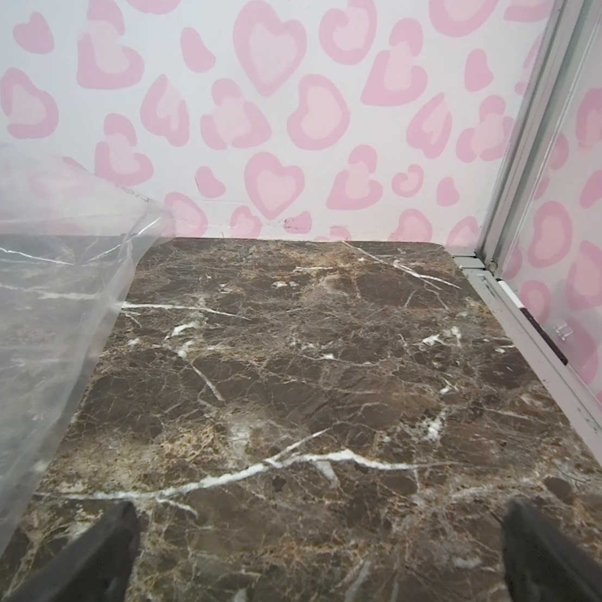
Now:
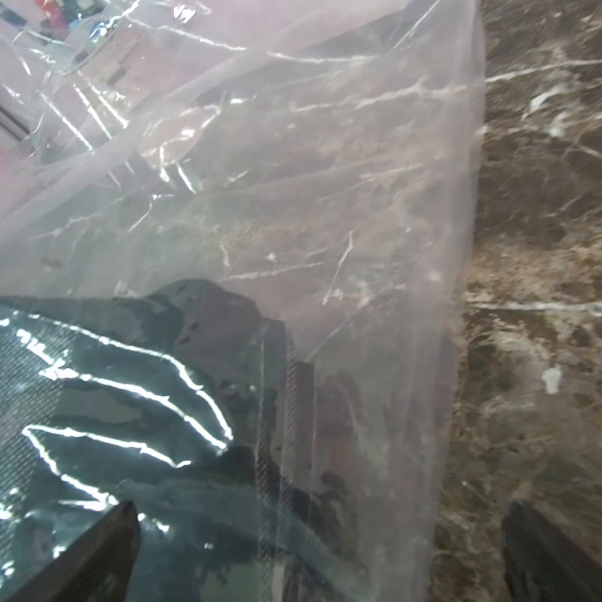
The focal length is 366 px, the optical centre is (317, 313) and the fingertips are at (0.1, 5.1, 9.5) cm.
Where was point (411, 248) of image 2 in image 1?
[29, 437]
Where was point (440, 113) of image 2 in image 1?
[107, 321]
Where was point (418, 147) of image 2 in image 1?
[78, 344]
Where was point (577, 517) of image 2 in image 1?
out of view
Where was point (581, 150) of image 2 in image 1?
[192, 369]
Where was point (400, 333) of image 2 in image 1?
out of view
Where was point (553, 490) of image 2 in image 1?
out of view
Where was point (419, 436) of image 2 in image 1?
out of view
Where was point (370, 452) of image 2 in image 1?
out of view
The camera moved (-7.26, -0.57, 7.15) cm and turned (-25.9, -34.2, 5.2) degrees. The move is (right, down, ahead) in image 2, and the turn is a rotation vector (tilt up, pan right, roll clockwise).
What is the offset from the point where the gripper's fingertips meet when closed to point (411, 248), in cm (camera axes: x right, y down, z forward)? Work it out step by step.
Same point in image 1: (29, 437)
Lens distortion: small
Corrected for the turn = (29, 437) rotated by (25.9, 34.2, -5.2) degrees = (301, 266)
Shift in x = 301 - 411 = -110 px
Pixels from centre = 301 - 317 = -16 px
Depth = (focal length · move right - pixels from centre · move ahead) / shift = (366 · (-7.26) - (-16) · 7.15) / (-110) = (-2657.16 - (-114.4)) / (-110) = -2542.76 / (-110) = 23.1 cm
Right of the camera ≈ 6.0 cm
Down from the camera ≈ -3.9 cm
Offset = (right, down, depth) - fingertips = (6.0, -3.9, 23.1) - (0.1, 5.1, 9.5) = (5.9, -9.0, 13.6) cm
Would the fingertips close on that exact spot? no
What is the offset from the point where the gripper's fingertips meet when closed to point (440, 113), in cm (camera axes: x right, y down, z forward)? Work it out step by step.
Same point in image 1: (107, 321)
Lens distortion: small
Corrected for the turn = (107, 321) rotated by (25.9, 34.2, -5.2) degrees = (335, 160)
Shift in x = 335 - 440 = -105 px
Pixels from centre = 335 - 317 = 18 px
Depth = (focal length · move right - pixels from centre · move ahead) / shift = (366 · (-7.26) - 18 · 7.15) / (-105) = (-2657.16 - 128.7) / (-105) = -2785.86 / (-105) = 26.5 cm
Right of the camera ≈ 8.9 cm
Down from the camera ≈ -13.5 cm
Offset = (right, down, depth) - fingertips = (8.9, -13.5, 26.5) - (0.1, 5.1, 9.5) = (8.8, -18.6, 17.0) cm
Would the fingertips close on that exact spot? no
